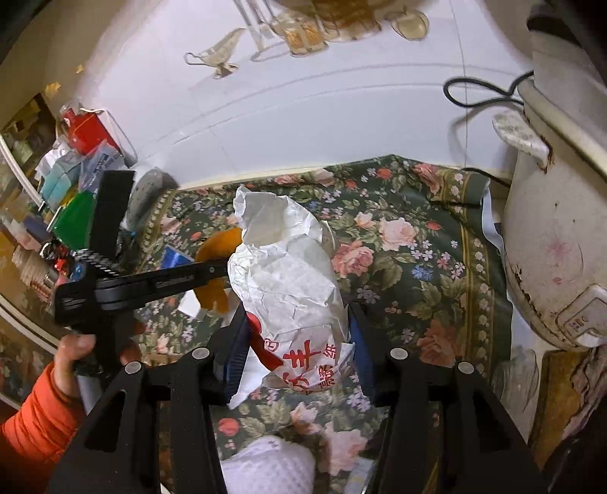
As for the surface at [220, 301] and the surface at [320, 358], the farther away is the surface at [220, 301].
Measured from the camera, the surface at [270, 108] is 32.0 centimetres away.
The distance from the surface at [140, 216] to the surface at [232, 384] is 59.2 centimetres.
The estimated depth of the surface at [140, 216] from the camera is 50.2 centimetres.
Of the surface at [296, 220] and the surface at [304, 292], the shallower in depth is the surface at [304, 292].
